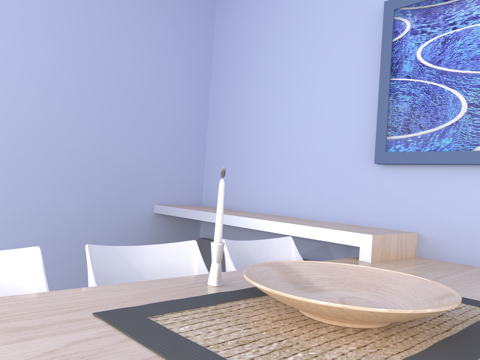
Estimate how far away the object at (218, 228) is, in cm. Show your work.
Edges: (221, 169), (214, 286)
Physical size ≈ 34.3 cm
Size in the image = √((221 - 214)² + (286 - 169)²) = 117 px
Focal length ≈ 420 px
Distance from the camera = focal length · physical size / size in the image = 420 · 34.3 / 117 = 123.1 cm
